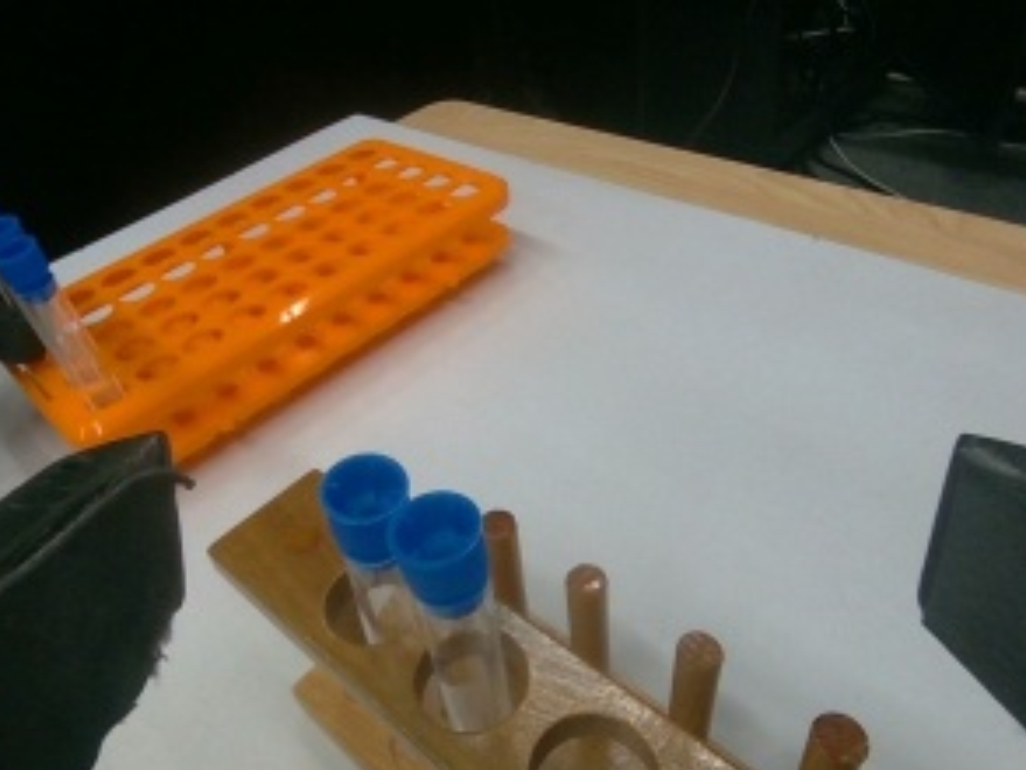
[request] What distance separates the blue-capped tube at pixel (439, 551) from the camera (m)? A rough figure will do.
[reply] 0.13 m
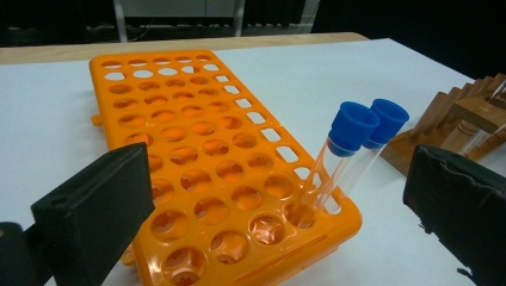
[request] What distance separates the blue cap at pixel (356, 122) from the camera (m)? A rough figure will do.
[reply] 0.10 m
